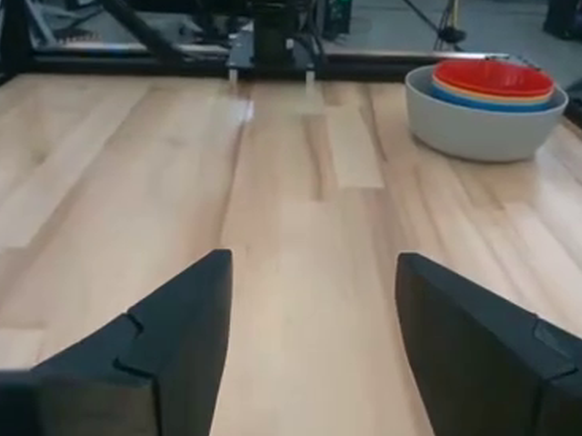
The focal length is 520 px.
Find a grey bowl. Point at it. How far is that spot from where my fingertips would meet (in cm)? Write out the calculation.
Where the fingertips would meet: at (326, 268), depth ≈ 10.9 cm
Grey bowl: at (487, 122), depth ≈ 47.7 cm
Ahead = object depth - fingertip depth = 47.7 - 10.9 = 36.8 cm
Right of the fingertips ≈ 18.6 cm
Down from the fingertips ≈ -7.3 cm
Distance = sqrt(ahead^2 + right^2 + down^2) = sqrt(36.8^2 + 18.6^2 + (-7.3)^2) = 41.9 cm
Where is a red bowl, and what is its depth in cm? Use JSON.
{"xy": [495, 76], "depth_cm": 54.0}
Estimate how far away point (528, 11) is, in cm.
524.9
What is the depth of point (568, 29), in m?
4.538
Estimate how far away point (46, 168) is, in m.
0.478
